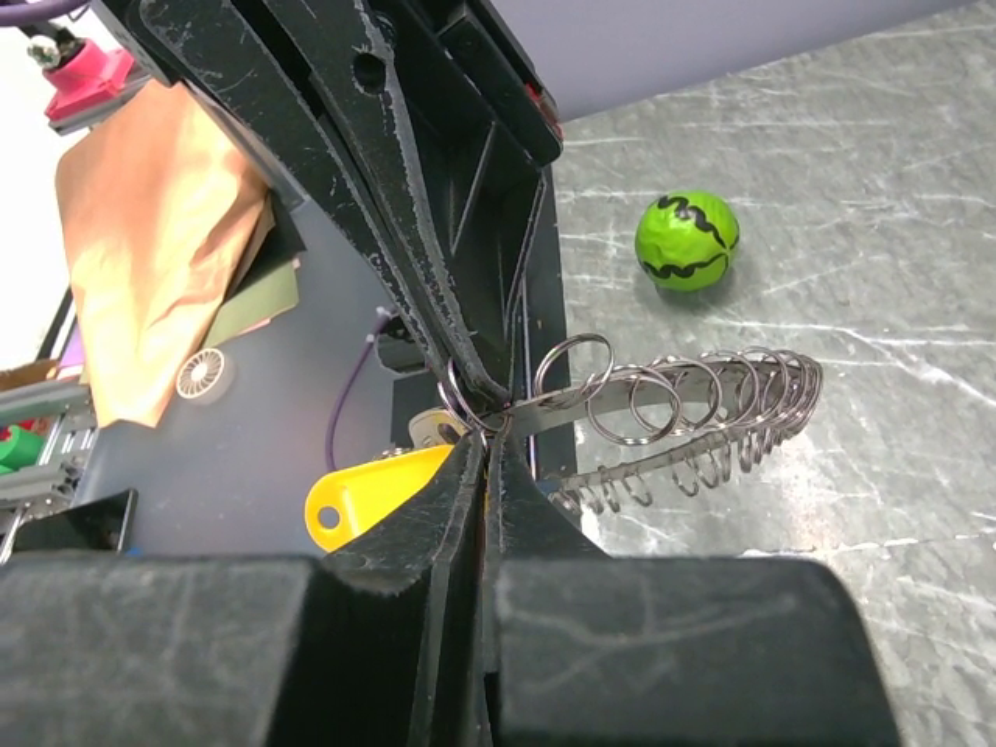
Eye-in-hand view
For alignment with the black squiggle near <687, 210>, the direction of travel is right.
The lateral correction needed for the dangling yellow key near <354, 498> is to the left.
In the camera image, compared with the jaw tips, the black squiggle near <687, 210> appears higher.
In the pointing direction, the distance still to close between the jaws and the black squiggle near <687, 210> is 12.5 inches.
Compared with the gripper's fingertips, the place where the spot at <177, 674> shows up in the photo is lower.
